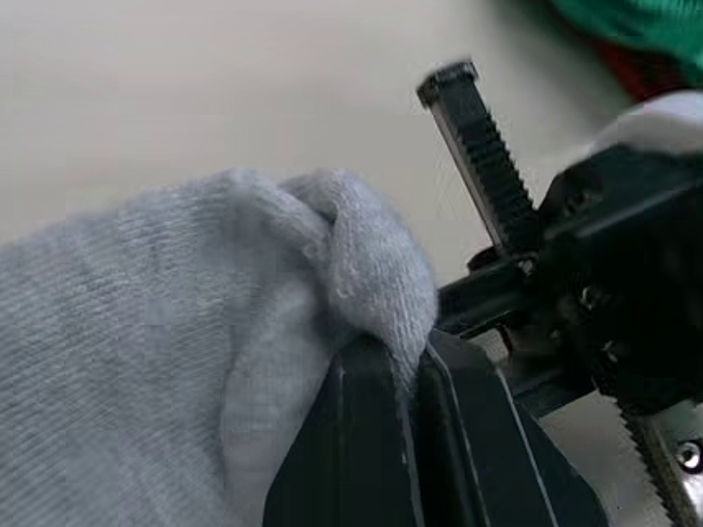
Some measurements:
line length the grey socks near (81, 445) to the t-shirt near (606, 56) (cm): 29.3
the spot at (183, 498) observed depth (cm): 9.5
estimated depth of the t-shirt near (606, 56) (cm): 30.7
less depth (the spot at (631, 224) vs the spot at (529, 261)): spot at (631, 224)
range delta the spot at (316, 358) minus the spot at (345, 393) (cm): 2.1
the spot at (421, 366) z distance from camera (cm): 7.9
